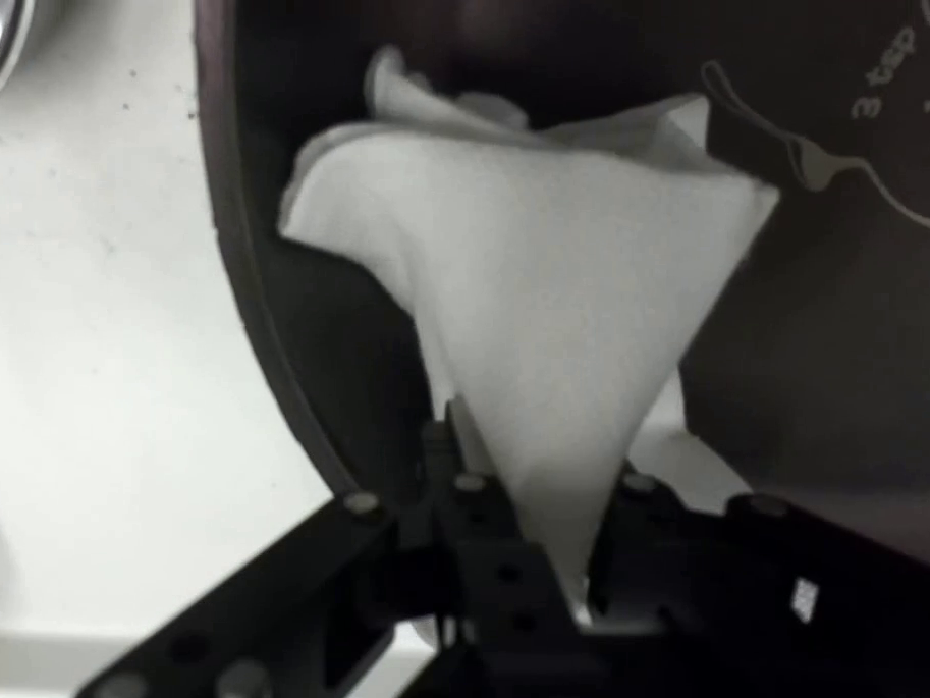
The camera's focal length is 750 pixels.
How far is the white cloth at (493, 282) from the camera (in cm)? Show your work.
True size: about 8.5 cm
Edges: (289, 184), (675, 370)
Size in pixels = sqrt((675 - 289)^2 + (370 - 184)^2) = 428 px
Distance = focal length * true size / size in pixels = 750 * 8.5 / 428 = 14.9 cm
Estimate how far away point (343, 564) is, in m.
0.106
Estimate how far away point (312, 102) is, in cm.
15.9
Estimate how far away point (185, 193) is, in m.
0.194
